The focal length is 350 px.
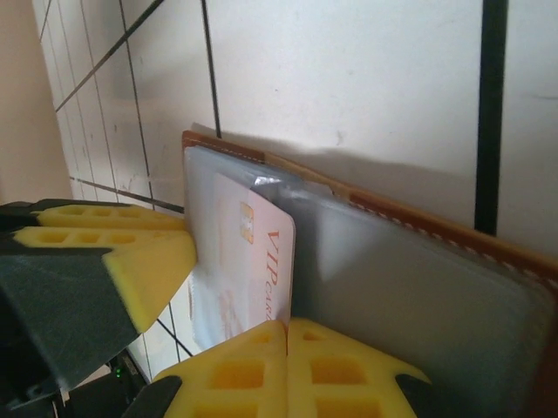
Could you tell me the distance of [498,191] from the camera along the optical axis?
61 mm

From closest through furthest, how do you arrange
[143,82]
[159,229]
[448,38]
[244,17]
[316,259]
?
1. [448,38]
2. [316,259]
3. [244,17]
4. [159,229]
5. [143,82]

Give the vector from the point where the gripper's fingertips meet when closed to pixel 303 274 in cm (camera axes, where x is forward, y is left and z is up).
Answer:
(0.1, -0.5, 1.7)

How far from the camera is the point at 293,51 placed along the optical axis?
95 millimetres

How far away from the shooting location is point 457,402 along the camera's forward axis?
6.6 centimetres

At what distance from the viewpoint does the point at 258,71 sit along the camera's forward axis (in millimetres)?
109

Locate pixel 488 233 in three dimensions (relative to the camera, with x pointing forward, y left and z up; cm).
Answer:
(6.4, -3.9, -0.4)

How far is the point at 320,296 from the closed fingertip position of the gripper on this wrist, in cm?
1.5

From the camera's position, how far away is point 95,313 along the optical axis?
0.119m

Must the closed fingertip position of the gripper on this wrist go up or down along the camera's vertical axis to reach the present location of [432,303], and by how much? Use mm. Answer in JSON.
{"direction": "up", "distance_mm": 17}

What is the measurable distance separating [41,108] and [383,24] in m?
0.619

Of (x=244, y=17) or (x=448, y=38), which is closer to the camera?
(x=448, y=38)

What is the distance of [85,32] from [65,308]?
0.847 feet

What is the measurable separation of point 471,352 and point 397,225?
2.7 centimetres

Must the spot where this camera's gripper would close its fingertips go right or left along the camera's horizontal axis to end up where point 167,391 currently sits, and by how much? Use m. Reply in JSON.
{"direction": "left", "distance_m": 0.021}

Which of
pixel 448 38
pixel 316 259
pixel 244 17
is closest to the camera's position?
pixel 448 38

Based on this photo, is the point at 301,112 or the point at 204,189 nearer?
the point at 301,112

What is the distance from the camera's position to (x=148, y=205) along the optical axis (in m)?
0.232

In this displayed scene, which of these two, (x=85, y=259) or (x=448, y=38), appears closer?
(x=448, y=38)

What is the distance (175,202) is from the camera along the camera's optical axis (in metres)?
0.190

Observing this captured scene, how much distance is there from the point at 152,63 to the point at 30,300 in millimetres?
126

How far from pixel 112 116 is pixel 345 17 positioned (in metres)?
0.231

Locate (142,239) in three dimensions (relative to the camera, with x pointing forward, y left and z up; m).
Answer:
(0.132, 0.052, -0.010)

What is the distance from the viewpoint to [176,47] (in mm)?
152

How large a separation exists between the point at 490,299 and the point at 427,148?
0.031 meters

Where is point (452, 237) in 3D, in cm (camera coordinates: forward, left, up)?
(6.6, -3.4, -0.5)

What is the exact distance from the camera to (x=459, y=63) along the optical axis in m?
0.062
